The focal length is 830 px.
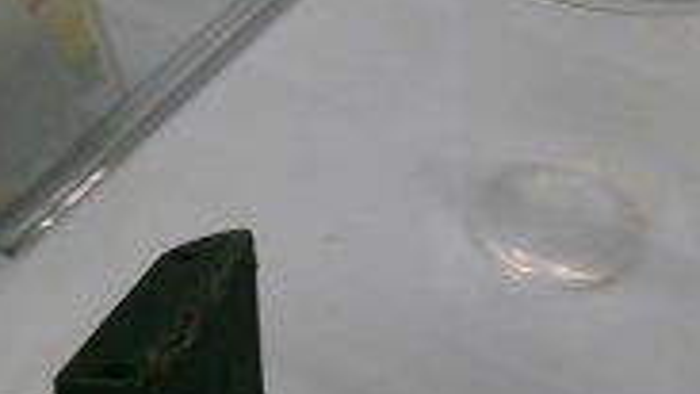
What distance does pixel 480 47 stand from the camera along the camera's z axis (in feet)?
0.557

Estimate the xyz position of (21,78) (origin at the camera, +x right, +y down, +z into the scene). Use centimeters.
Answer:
(-8.2, -2.9, 21.9)

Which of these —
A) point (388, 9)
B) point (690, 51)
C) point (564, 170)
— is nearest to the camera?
point (690, 51)

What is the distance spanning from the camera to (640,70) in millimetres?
150

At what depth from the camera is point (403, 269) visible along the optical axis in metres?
0.218

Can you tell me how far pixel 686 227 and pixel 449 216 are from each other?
0.215 feet

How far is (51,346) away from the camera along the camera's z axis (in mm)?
209

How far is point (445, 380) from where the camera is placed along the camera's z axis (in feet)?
0.639

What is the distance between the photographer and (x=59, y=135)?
23.6cm

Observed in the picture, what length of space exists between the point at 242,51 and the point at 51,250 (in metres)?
0.094

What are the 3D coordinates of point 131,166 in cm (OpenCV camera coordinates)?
(-6.3, -0.8, 25.0)

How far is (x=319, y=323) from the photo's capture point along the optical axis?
209 mm

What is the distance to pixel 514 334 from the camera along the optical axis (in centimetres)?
20.2

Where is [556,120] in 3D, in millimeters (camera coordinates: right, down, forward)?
(41, -15, 165)

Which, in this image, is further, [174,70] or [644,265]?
[174,70]

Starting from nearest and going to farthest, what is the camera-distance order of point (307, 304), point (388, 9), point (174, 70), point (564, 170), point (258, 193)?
1. point (564, 170)
2. point (307, 304)
3. point (258, 193)
4. point (174, 70)
5. point (388, 9)

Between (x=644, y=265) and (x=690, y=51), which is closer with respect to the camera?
(x=690, y=51)

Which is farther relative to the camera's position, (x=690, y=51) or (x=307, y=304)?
(x=307, y=304)

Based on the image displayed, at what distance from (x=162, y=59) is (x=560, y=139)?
0.487 feet

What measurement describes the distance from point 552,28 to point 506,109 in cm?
2.8

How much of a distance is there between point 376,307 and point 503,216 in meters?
0.040

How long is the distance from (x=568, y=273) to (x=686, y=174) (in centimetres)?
5.4

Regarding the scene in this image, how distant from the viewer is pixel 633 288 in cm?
20.9
